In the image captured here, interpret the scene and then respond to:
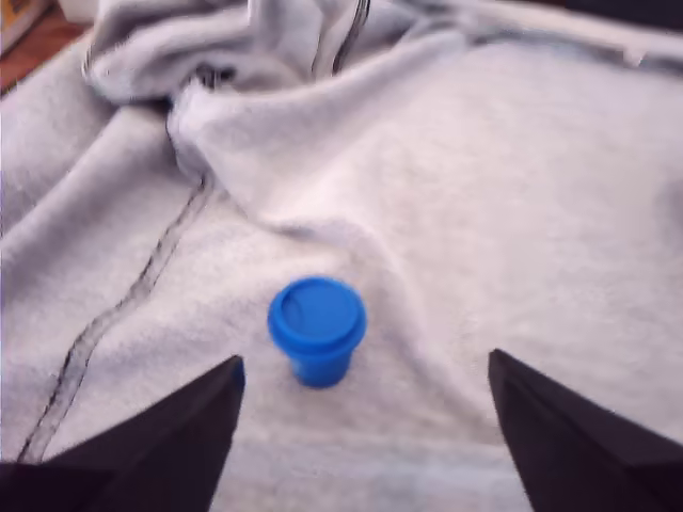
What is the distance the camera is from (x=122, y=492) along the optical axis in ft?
0.26

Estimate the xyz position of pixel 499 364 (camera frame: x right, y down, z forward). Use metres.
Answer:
(0.039, 0.028, 0.123)

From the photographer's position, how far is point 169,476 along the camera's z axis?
0.09 m

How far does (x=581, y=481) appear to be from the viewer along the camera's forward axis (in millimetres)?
88

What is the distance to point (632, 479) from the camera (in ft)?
0.24

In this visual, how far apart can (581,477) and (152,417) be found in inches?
3.22

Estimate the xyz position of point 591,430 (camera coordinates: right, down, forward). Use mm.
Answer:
(44, 32, 87)

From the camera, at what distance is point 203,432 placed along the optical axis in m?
0.11

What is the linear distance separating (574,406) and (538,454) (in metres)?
0.01

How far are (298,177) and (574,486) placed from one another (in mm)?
247

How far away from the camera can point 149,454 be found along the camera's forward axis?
0.09 meters

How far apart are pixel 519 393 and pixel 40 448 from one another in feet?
0.62

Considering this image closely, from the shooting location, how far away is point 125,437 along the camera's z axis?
0.09 m

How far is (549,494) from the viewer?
10.0 cm

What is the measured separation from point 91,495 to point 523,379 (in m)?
0.09

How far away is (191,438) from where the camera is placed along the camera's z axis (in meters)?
0.10

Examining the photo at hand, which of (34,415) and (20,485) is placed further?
(34,415)

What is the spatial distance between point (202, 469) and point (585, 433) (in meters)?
0.08

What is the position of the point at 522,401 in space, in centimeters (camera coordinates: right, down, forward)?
(4.0, 3.3, 10.9)
